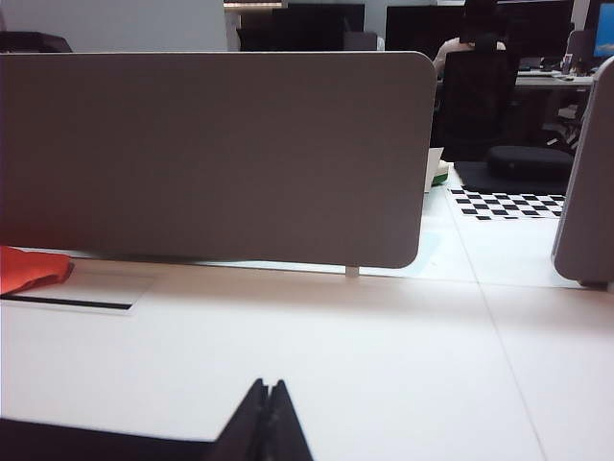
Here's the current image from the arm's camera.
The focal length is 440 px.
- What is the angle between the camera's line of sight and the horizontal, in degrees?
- 25°
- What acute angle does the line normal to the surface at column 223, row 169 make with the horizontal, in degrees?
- 1°
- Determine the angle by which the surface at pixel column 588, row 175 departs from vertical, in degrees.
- 1°
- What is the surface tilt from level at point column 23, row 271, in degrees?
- 8°
